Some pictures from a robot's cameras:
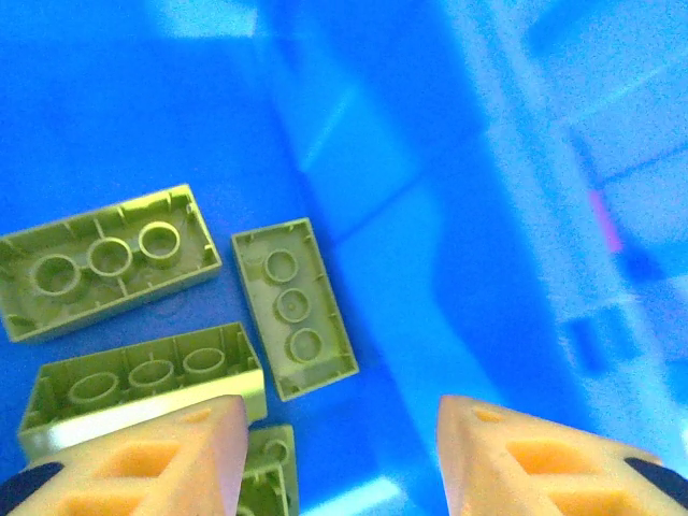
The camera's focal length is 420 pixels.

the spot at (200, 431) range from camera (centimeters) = 7.3
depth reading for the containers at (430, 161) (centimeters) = 10.6
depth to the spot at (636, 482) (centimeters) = 5.7
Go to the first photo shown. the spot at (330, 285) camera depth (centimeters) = 17.6
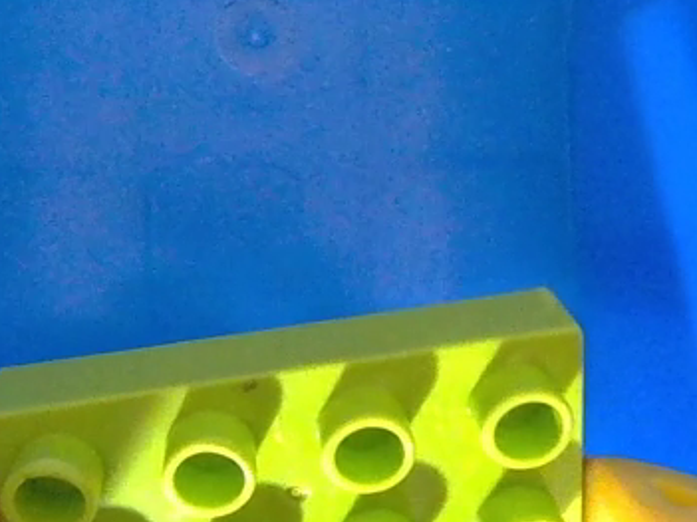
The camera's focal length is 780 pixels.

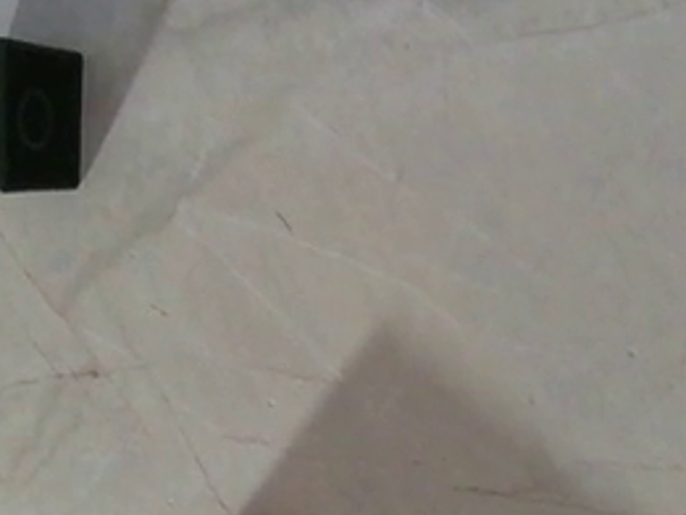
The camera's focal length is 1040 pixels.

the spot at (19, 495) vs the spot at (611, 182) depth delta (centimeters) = 4.4
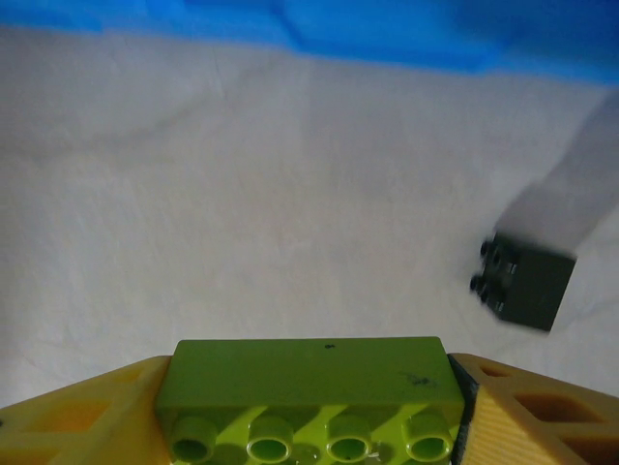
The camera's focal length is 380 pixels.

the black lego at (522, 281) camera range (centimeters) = 14.2
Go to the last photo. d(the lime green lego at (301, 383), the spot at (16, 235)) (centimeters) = 20.5
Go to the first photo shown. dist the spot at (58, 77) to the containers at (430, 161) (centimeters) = 15.3
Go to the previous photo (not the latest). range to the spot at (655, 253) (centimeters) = 21.0
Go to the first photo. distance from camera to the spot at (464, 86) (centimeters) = 9.0
